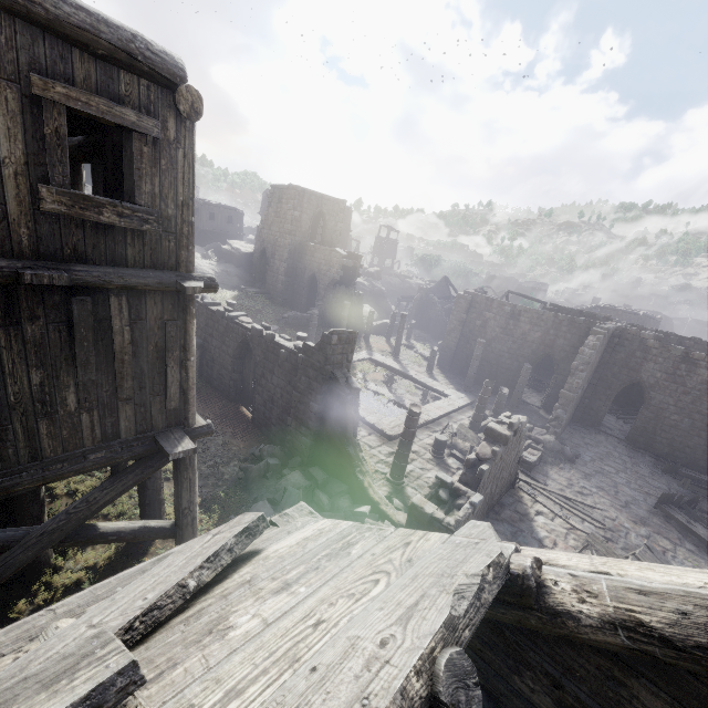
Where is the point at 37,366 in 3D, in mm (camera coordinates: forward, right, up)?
(4668, -4179, -168)

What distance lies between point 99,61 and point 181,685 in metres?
6.10

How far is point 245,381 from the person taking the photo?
16.4 meters

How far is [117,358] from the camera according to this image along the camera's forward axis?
5.34m

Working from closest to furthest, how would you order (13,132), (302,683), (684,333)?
(302,683)
(13,132)
(684,333)

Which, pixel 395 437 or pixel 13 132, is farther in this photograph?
pixel 395 437

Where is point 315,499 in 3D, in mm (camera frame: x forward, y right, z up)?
(11094, -1196, -4559)

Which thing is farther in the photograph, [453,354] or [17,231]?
[453,354]

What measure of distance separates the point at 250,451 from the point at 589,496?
15061 millimetres

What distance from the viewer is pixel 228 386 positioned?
55.3 feet

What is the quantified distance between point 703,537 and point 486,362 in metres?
16.0

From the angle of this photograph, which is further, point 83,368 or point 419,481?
point 419,481

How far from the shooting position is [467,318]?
29.0m

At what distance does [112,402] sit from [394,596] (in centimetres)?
551

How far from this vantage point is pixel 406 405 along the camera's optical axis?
22.3 metres

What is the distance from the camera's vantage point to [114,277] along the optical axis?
492cm

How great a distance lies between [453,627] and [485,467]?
9.92 m

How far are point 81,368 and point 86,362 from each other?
115 mm

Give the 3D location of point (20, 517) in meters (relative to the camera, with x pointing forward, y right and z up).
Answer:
(6.85, -6.45, -3.16)

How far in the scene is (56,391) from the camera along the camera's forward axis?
4918 millimetres

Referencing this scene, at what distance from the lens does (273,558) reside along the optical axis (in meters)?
2.62

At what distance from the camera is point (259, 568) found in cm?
251

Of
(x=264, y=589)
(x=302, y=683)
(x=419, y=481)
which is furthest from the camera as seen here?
(x=419, y=481)
